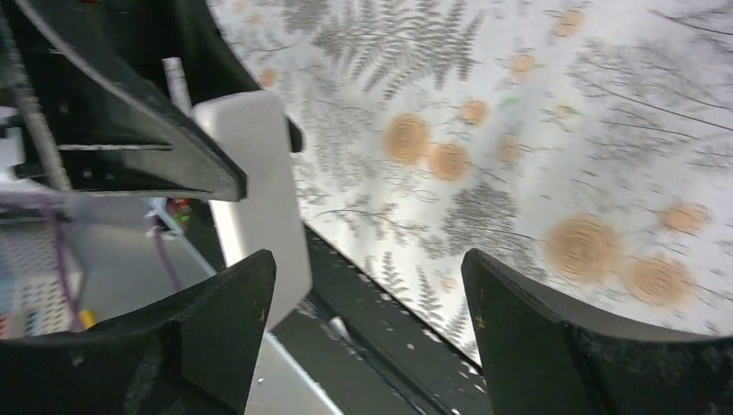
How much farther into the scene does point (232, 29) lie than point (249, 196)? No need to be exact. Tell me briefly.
Around 0.22 metres deeper.

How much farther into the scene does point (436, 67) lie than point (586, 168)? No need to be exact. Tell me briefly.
Around 0.05 metres deeper.

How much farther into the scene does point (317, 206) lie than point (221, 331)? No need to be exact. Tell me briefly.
Around 0.25 metres deeper.

